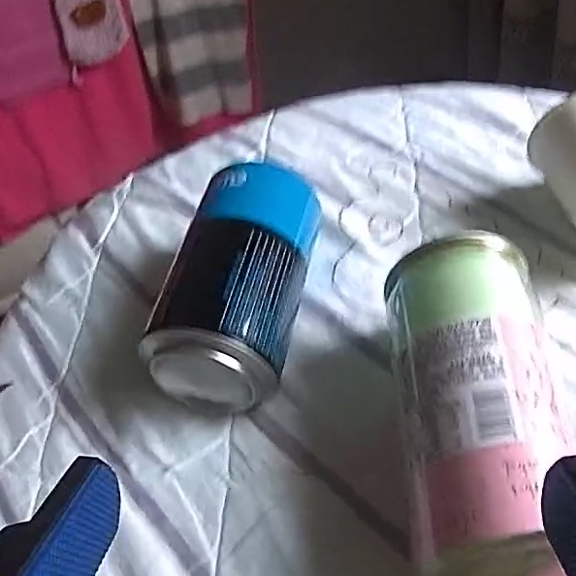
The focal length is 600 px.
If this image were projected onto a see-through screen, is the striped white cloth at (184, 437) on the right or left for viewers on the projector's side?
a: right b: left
b
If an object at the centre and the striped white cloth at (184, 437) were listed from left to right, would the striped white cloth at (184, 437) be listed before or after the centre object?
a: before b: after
a
